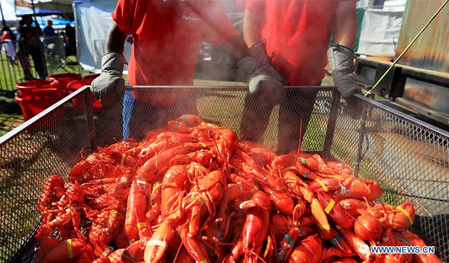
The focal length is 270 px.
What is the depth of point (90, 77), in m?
5.848
